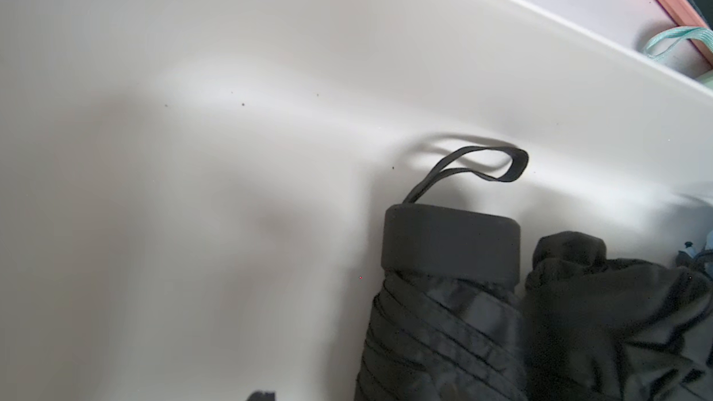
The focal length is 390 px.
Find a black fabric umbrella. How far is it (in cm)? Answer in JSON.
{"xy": [445, 336], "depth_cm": 12.7}
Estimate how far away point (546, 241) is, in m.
0.167
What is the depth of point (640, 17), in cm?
25.2
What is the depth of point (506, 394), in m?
0.126
